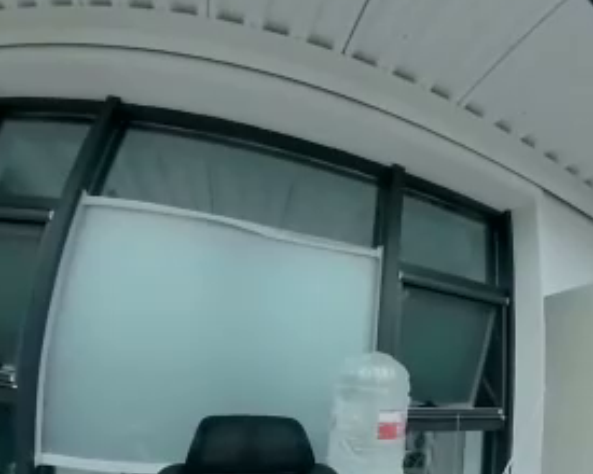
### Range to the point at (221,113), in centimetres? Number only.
198.2

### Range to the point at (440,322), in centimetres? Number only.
179.8

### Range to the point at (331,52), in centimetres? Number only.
181.1

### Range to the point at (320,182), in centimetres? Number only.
213.4

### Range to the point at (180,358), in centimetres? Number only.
150.8

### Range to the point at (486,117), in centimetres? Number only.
188.1

